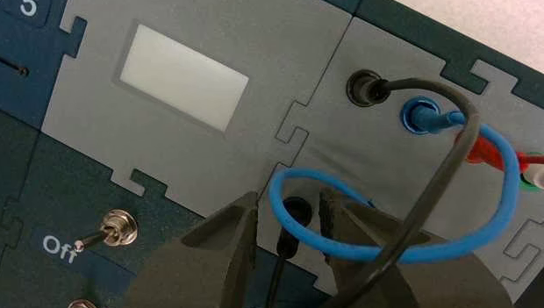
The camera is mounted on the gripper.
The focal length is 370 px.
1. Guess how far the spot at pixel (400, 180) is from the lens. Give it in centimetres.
14.7
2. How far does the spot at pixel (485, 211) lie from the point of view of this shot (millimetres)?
146
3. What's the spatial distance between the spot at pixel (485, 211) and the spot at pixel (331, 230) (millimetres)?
65
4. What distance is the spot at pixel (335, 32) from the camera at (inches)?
5.3
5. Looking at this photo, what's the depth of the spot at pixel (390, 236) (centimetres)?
9.8
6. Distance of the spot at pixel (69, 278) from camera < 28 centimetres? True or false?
True.
